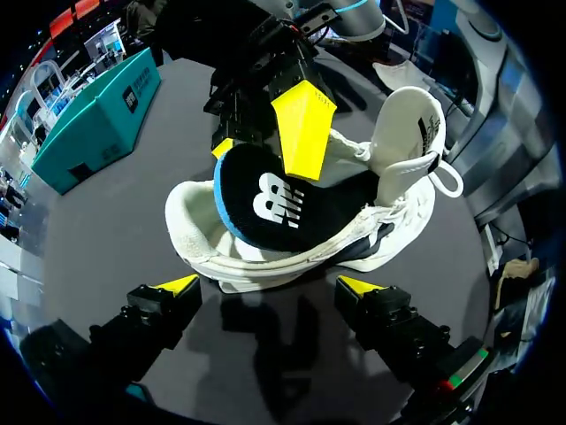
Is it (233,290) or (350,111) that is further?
(350,111)

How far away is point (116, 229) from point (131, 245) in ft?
0.16

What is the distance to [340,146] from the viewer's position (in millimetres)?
120

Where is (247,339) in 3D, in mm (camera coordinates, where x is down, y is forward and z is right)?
(131, 159, -31)

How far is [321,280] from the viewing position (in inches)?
7.37

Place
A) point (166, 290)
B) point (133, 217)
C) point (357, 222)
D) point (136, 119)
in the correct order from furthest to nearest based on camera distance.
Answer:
point (136, 119) → point (133, 217) → point (357, 222) → point (166, 290)

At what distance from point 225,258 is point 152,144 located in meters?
0.30

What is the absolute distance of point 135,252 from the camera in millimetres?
194

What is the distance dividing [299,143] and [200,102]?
375mm

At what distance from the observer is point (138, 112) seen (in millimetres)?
288

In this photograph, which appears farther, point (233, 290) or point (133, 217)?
point (133, 217)

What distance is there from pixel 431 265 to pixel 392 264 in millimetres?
75

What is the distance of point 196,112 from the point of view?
313mm

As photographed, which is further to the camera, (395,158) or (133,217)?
(133,217)

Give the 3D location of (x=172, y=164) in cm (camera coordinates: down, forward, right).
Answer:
(-7.5, 25.5, -16.5)

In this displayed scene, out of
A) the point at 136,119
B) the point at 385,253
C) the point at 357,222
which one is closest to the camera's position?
the point at 357,222

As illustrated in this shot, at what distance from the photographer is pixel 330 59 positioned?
18.25 inches

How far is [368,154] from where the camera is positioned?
12.8 cm

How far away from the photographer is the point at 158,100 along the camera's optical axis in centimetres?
35.4

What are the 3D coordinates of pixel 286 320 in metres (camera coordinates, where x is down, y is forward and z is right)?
(0.111, 0.169, 0.009)

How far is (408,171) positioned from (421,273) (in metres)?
0.20

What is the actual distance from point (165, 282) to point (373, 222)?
0.715ft

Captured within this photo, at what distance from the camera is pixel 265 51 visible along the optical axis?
0.281 ft
